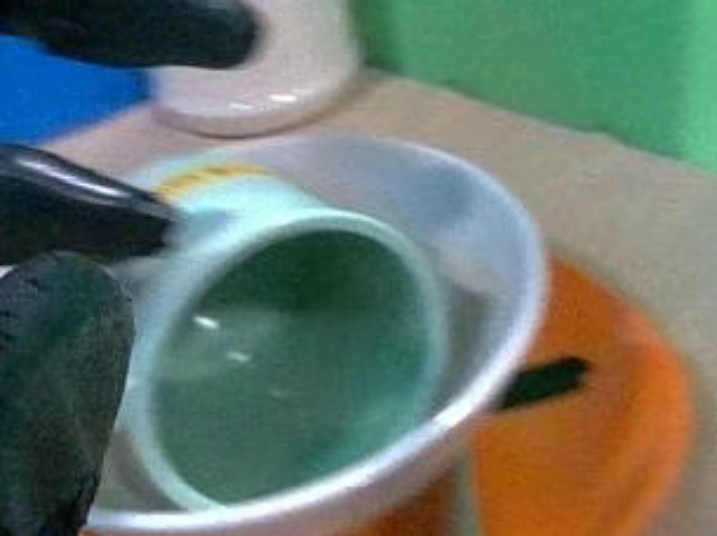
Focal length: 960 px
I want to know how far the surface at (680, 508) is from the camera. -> The range from the camera to the surface at (680, 508) is 25.6 centimeters.
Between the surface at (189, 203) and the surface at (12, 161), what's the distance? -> The real-world distance between the surface at (189, 203) and the surface at (12, 161) is approximately 6.0 centimeters.
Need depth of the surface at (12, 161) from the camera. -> The surface at (12, 161) has a depth from the camera of 17.5 centimeters.
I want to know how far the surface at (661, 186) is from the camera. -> The z-distance from the camera to the surface at (661, 186) is 38.4 centimeters.
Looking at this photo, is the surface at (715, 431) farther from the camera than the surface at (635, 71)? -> nope
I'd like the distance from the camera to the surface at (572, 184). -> From the lens, the surface at (572, 184) is about 39.7 centimeters away.
